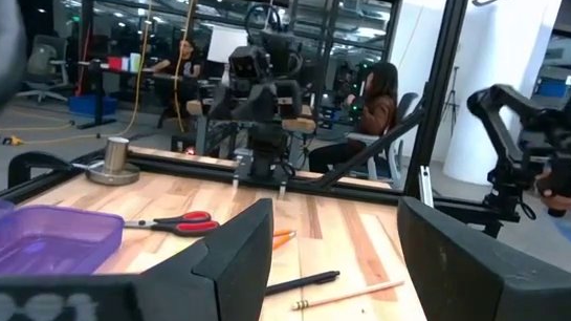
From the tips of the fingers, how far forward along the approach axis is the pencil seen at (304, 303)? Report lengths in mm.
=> 229
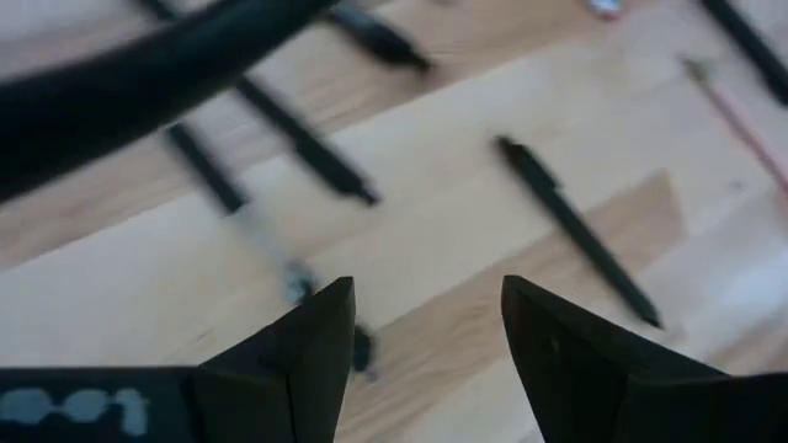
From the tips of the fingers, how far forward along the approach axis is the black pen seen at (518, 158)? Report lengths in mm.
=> 102
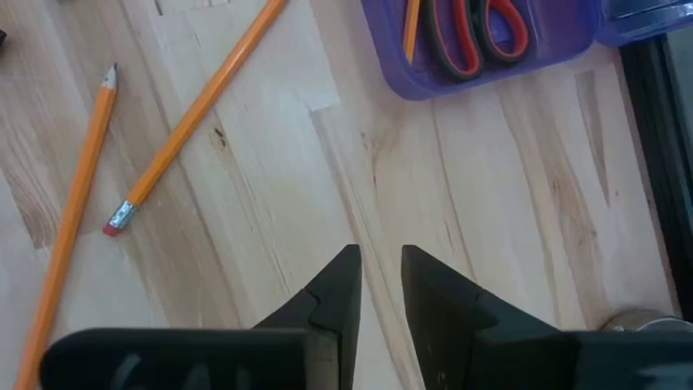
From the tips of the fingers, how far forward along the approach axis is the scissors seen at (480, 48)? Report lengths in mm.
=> 149
